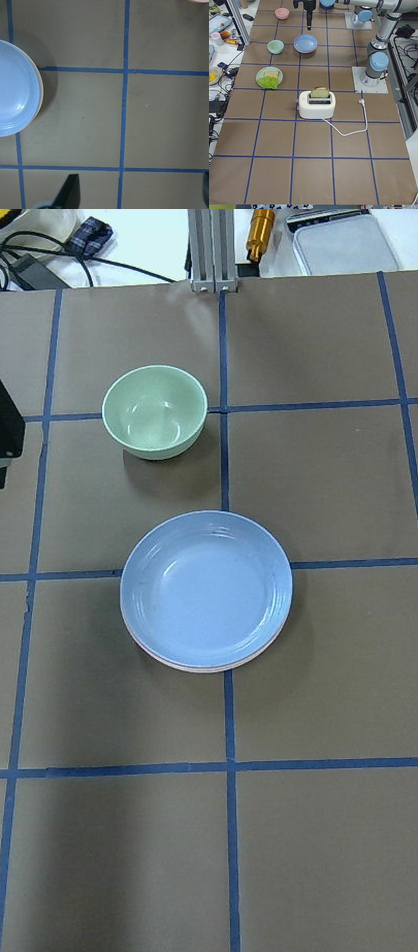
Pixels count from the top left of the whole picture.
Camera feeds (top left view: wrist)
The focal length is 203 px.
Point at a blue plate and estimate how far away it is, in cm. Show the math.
Location: (6, 87)
Edge pixels: (14, 45), (14, 133)
Span in the image = 133 - 45 = 88 px
Real span: about 18.2 cm
Depth = focal length * real span / span in the image = 203 * 18.2 / 88 = 42.0 cm
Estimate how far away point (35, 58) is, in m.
0.440
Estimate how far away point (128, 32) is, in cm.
43.2
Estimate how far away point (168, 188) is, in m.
0.507
